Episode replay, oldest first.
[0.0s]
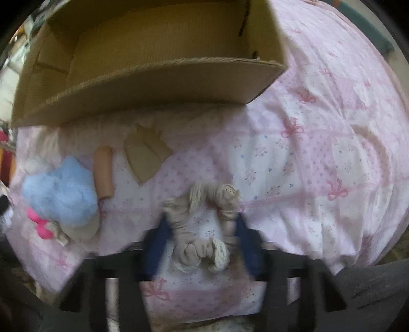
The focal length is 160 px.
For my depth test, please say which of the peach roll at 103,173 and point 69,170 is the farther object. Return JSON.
{"result": "peach roll at 103,173"}
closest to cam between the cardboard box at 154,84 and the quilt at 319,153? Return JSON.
{"result": "cardboard box"}
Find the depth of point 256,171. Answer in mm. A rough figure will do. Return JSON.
{"result_mm": 117}
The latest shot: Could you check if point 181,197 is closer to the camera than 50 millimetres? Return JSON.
{"result": false}
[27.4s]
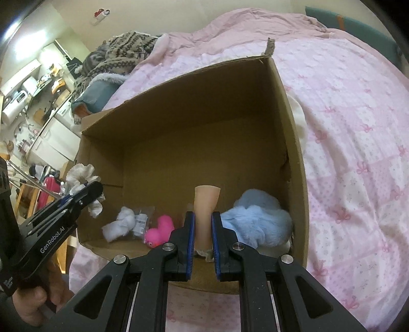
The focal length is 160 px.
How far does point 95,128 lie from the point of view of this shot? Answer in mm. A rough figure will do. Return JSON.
{"result_mm": 189}
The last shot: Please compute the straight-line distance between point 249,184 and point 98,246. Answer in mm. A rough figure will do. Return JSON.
{"result_mm": 227}
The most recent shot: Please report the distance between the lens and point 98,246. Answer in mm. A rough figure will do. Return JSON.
{"result_mm": 173}
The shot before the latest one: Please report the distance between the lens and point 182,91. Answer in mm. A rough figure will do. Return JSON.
{"result_mm": 107}
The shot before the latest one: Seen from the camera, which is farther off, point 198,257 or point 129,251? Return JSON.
{"result": "point 198,257"}
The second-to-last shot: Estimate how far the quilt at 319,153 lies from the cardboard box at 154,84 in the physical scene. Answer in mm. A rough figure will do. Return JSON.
{"result_mm": 145}
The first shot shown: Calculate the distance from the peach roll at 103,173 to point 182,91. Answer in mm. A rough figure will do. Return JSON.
{"result_mm": 106}
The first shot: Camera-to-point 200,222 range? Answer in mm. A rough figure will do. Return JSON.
{"result_mm": 113}
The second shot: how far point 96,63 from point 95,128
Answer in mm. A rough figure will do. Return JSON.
{"result_mm": 847}
